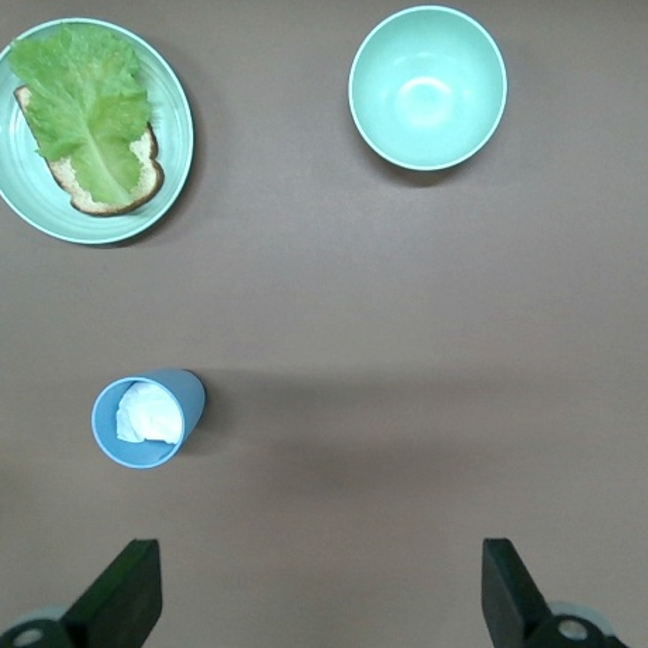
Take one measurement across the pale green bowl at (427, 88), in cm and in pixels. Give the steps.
True span ≈ 13.7 cm
Opposite edges: (348, 88), (506, 88)
Span in the image = 506 - 348 = 158 px
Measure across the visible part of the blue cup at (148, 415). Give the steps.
True span ≈ 8.3 cm
Opposite edges: (148, 372), (148, 468)
Span in the image = 468 - 372 = 96 px
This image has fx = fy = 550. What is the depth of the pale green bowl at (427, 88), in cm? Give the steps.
Distance from the camera = focal length * true span / span in the image = 550 * 13.7 / 158 = 47.7 cm
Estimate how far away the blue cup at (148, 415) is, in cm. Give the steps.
Distance from the camera = focal length * true span / span in the image = 550 * 8.3 / 96 = 47.6 cm
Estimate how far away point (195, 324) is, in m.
0.550
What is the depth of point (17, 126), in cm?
51.4
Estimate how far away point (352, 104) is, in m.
0.477
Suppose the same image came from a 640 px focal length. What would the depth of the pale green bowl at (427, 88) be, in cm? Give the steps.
Distance from the camera = focal length * true span / span in the image = 640 * 13.7 / 158 = 55.5 cm
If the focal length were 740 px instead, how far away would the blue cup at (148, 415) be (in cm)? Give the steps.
Distance from the camera = focal length * true span / span in the image = 740 * 8.3 / 96 = 64.0 cm
